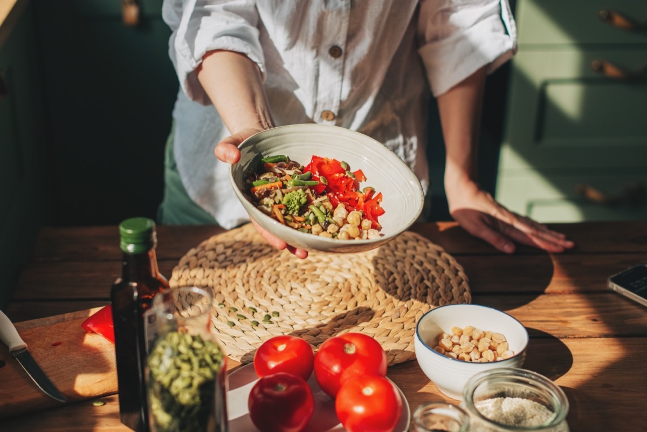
Prompt: What's the overall length of the white ceramic bowl at (349, 152)? Round it.
Response: 8 inches

Prompt: How long would the woven placemat at (321, 291) be if I held it up to a ruler? Round it.
Response: 14 inches

Prompt: Work out how long the bowl of salad at (326, 187) is. Round it.
Response: 9 inches

